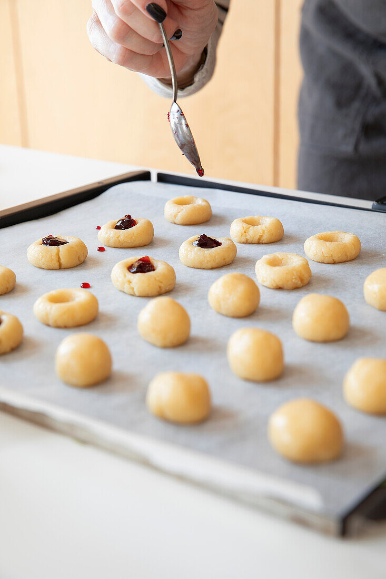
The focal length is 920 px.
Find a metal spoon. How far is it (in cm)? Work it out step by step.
Position in the image: (180, 117)
Endpoints: (159, 23), (201, 177)
Apparent span = sqrt((201 - 159)^2 + (177 - 23)^2) = 160 px
True span ≈ 10.7 cm
Distance = focal length * true span / apparent span = 920 * 10.7 / 160 = 61.5 cm
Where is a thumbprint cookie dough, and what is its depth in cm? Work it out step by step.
Position in the image: (305, 432)
Endpoints: (269, 420), (343, 445)
Apparent span = sqrt((343 - 269)^2 + (445 - 420)^2) = 78 px
True span ≈ 3.7 cm
Distance = focal length * true span / apparent span = 920 * 3.7 / 78 = 43.6 cm
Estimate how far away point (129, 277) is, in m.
0.581
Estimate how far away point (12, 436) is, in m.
0.460
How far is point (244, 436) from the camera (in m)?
0.446
